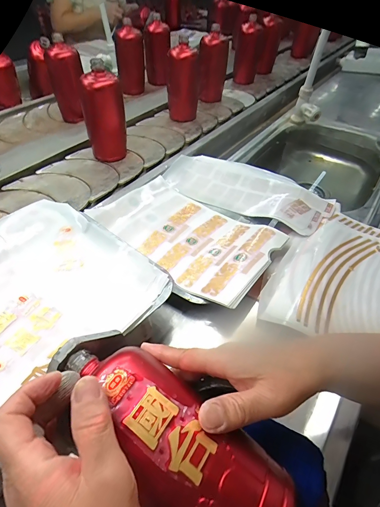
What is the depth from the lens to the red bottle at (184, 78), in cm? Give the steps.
Edge pixels: (182, 35), (182, 122)
Physical size across the view: about 23.7 cm
Apparent size = 122 - 35 = 87 px
Focal length: about 300 px
Depth = focal length * physical size / apparent size = 300 * 23.7 / 87 = 81.7 cm
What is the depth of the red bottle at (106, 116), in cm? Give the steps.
Edge pixels: (96, 58), (111, 162)
Physical size across the view: about 22.6 cm
Apparent size = sqrt((111 - 96)^2 + (162 - 58)^2) = 105 px
Depth = focal length * physical size / apparent size = 300 * 22.6 / 105 = 64.6 cm
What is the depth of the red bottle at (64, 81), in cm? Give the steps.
Edge pixels: (55, 39), (76, 123)
Physical size across the view: about 22.4 cm
Apparent size = sqrt((76 - 55)^2 + (123 - 39)^2) = 87 px
Depth = focal length * physical size / apparent size = 300 * 22.4 / 87 = 77.2 cm
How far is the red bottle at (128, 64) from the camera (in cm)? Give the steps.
Edge pixels: (126, 25), (133, 96)
Physical size across the view: about 23.1 cm
Apparent size = sqrt((133 - 126)^2 + (96 - 25)^2) = 71 px
Depth = focal length * physical size / apparent size = 300 * 23.1 / 71 = 97.6 cm
